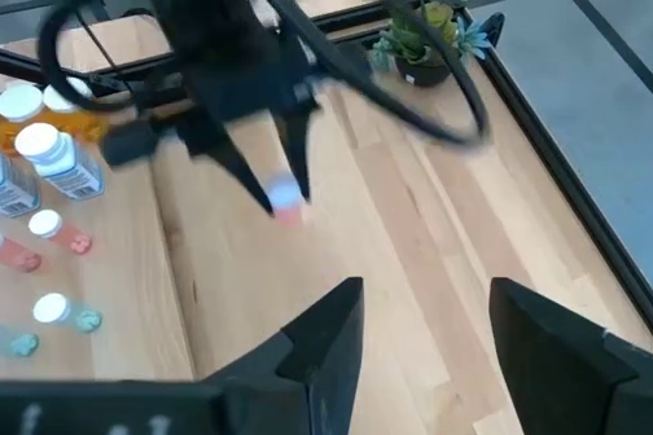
**Question:** To place the white cap at pixel (47, 220) at the small white bottle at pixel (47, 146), would a person move it down or up in the picture?
a. down b. up
**Answer:** b. up

**Question:** Is the small white bottle too wide to fit between the fingers when they open to 2.2 centimeters?
a. No b. Yes
**Answer:** b. Yes

